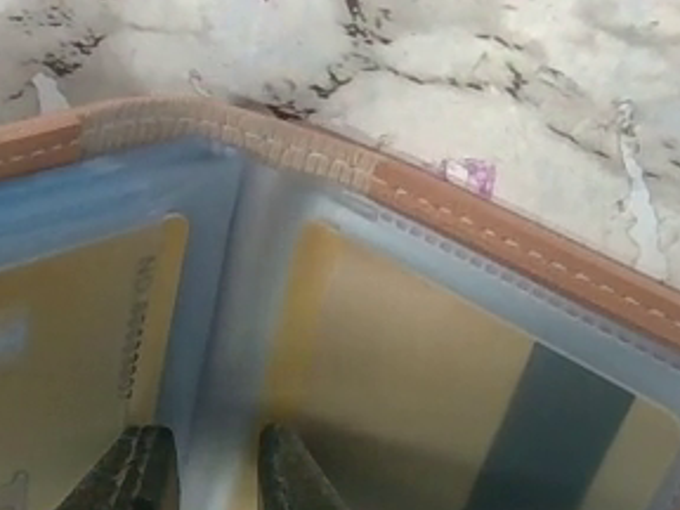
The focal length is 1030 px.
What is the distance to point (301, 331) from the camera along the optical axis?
141mm

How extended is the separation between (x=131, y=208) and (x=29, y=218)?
0.051ft

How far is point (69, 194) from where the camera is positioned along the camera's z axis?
119 millimetres

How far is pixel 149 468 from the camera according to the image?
0.122 meters

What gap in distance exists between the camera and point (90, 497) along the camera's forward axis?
0.109m

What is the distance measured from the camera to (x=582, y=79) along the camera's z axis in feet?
0.381

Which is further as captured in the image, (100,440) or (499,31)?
(100,440)

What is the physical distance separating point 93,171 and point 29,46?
0.140 ft

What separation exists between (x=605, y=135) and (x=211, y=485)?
82 millimetres

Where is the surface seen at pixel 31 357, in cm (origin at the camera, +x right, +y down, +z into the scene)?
(-3.9, 1.3, 12.5)

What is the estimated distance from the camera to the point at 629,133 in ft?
0.378

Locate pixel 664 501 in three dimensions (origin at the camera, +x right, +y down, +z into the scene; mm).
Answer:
(38, 29, 122)

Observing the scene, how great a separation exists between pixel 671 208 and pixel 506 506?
0.141 ft

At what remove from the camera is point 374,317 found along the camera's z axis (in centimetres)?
13.4

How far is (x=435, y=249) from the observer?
128mm

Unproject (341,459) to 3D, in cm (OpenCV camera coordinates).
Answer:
(0.0, 2.9, 14.4)

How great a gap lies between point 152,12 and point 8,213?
4.3 cm

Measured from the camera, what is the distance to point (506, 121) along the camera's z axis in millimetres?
122

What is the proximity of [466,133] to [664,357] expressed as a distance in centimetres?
3.4
